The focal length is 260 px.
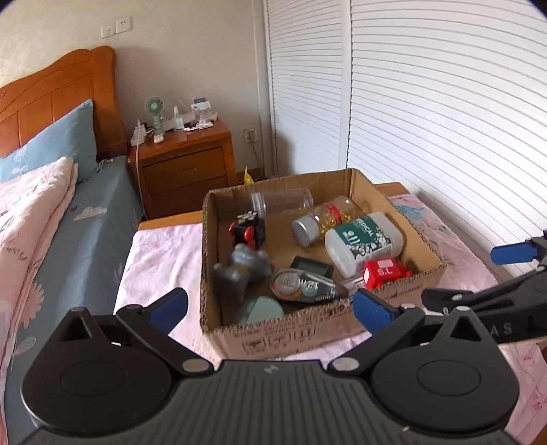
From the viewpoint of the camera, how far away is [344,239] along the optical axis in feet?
0.960

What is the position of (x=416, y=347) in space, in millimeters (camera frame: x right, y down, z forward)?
(43, 35, 61)

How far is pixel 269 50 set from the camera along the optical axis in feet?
3.803

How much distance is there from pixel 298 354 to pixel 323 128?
0.899m

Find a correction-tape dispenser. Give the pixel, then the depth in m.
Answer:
[304,285], 0.275 m

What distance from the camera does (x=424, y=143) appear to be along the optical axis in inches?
19.64

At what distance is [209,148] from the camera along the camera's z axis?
105.9cm

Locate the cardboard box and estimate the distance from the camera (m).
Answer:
(294, 337), 0.222 m

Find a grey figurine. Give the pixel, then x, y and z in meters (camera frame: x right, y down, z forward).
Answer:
[241,268], at (-0.032, 0.041, 0.269)

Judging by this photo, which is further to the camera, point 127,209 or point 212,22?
point 212,22

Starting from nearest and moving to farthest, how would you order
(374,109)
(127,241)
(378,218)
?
(378,218) → (374,109) → (127,241)

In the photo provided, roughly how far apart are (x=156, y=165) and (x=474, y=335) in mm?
1146

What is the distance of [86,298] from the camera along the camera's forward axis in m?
0.428

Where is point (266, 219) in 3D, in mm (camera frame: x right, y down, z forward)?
(-8, -17, 412)

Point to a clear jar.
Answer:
(282, 201)

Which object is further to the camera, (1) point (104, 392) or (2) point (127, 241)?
(2) point (127, 241)

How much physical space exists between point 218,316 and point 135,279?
0.566 feet

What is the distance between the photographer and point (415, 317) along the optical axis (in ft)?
0.264

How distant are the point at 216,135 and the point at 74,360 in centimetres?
109.8

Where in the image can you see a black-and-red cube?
(247, 229)

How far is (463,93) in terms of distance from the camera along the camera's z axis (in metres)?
0.345

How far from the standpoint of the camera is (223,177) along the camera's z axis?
1.177 m
